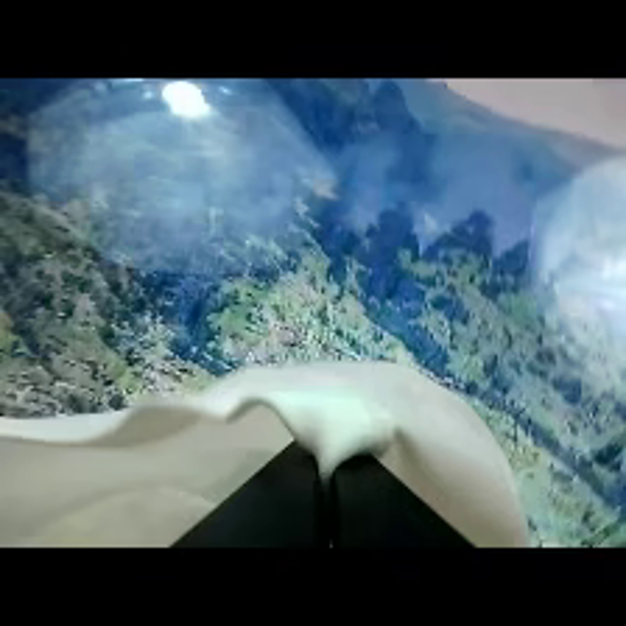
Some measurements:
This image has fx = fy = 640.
- The spot at (230, 512) is how far from the camera (metres)? No need to be exact.
- approximately 0.11 meters
- Guess how far the spot at (292, 470) is from the lens. (in metres) No need to be exact.
- approximately 0.13 meters
- what depth is the spot at (392, 501) at
(in metres) No need to be exact.
- approximately 0.12 meters
- Range to the spot at (345, 510) (metres)? No need to be exact.
- approximately 0.12 meters
